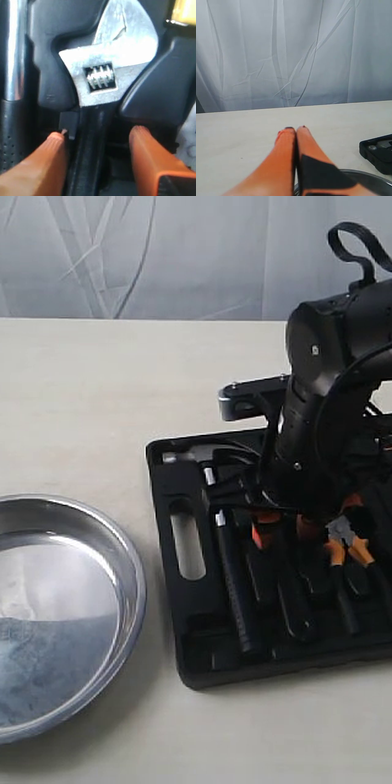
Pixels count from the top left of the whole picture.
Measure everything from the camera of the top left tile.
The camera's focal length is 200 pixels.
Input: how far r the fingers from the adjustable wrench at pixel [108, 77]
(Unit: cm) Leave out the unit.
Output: 4.0
